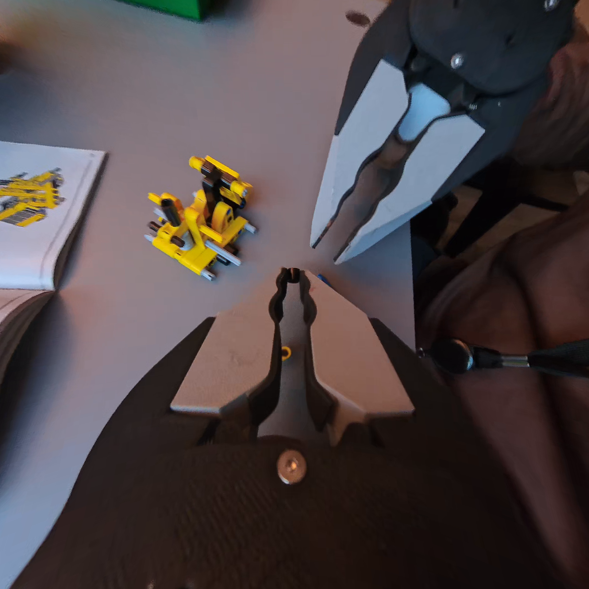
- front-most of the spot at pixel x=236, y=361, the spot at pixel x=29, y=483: the spot at pixel x=236, y=361
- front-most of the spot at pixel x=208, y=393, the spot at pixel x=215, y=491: the spot at pixel x=215, y=491
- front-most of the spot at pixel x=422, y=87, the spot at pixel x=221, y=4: the spot at pixel x=422, y=87
